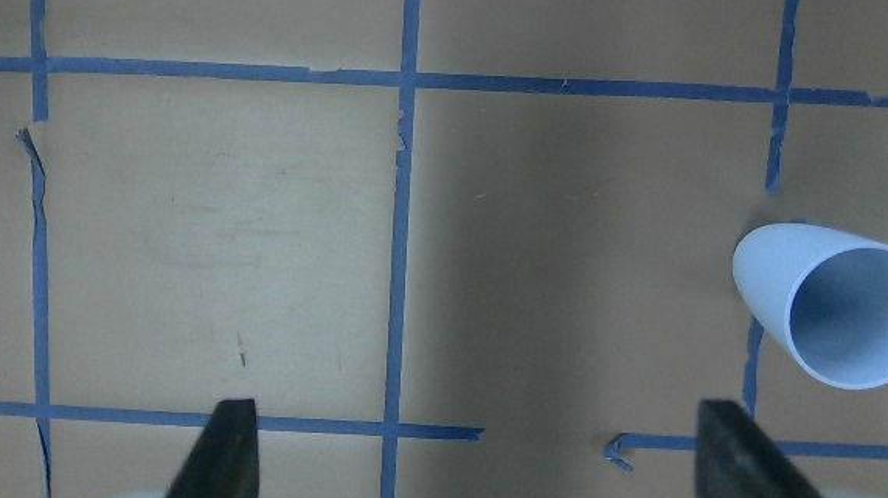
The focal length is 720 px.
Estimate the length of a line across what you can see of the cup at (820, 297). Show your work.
Actual size ~ 8.5 cm
Endpoints: (820, 227), (820, 380)
Size in pixels = 380 - 227 = 153 px
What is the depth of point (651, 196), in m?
0.471
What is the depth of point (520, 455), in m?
0.493
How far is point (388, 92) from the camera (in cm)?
46.6
